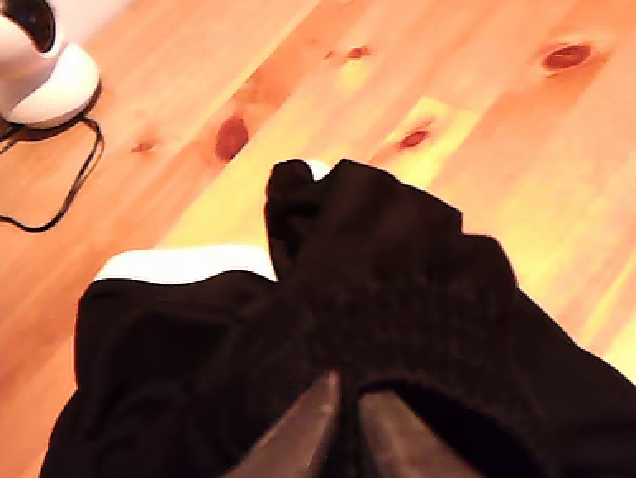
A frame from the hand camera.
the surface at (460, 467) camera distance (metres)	0.095
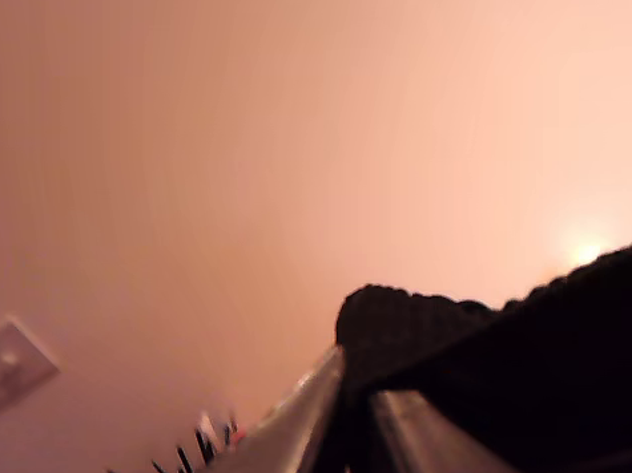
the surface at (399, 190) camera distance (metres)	0.782
